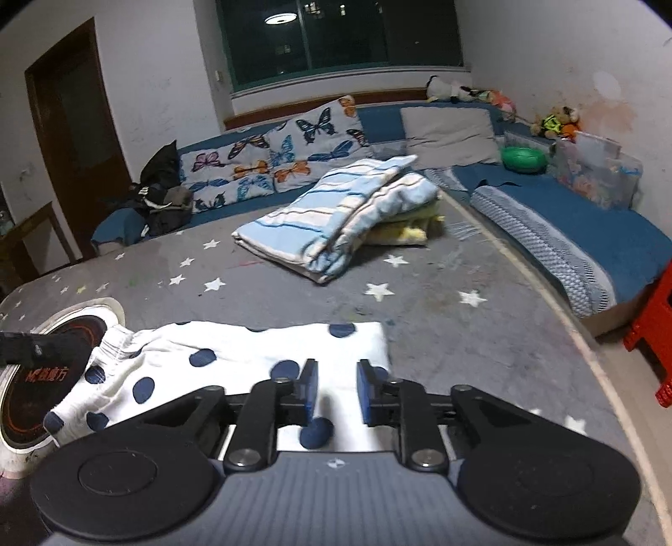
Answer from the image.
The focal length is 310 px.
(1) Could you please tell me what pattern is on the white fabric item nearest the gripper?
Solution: It has dark navy spots on a white background.
(2) Between the grey star-patterned cover at x=419, y=336 and the striped folded blanket at x=336, y=219, what's the distance?
Solution: I'd say 0.148 m.
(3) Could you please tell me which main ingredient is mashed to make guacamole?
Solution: Avocado
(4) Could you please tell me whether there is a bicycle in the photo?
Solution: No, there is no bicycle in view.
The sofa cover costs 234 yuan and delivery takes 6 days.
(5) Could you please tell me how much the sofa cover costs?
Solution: The sofa cover costs 234 yuan.
(6) If you stretched a string from the spot at x=490, y=439 straight to the grey cushion at x=449, y=135, how long would it be?
Solution: Roughly 1.908 m.
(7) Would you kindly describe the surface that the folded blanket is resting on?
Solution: It is resting on a table with a grey cover printed with white stars.
